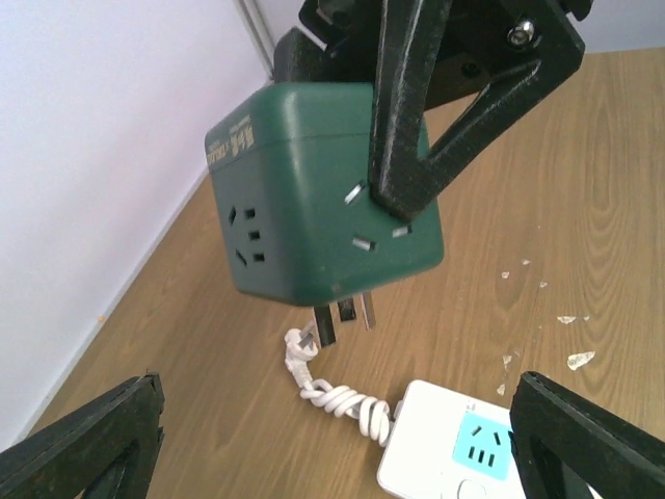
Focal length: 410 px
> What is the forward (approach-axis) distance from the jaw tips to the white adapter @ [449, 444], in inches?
4.7 inches
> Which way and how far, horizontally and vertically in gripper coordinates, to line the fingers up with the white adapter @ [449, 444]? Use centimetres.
right 7.9 centimetres and down 16.2 centimetres
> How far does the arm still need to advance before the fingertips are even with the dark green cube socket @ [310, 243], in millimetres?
22 millimetres
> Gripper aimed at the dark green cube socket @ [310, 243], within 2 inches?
yes
